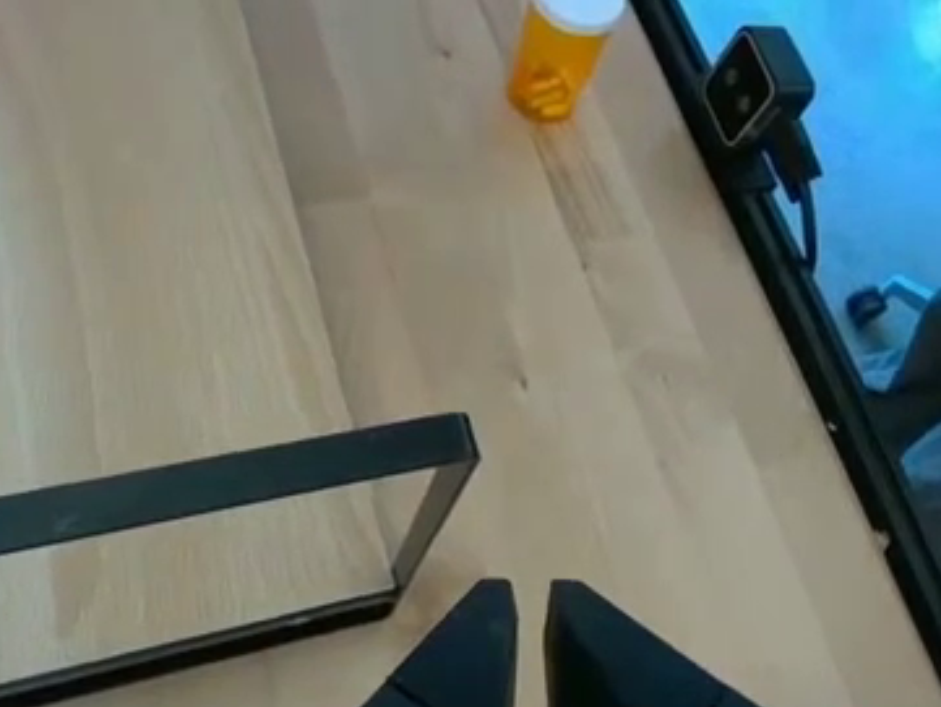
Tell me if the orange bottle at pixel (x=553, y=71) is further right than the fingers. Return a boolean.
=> true
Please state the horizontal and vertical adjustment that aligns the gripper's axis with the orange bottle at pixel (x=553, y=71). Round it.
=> right 2 inches / up 4 inches
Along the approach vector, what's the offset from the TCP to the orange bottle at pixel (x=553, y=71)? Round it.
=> 15 inches
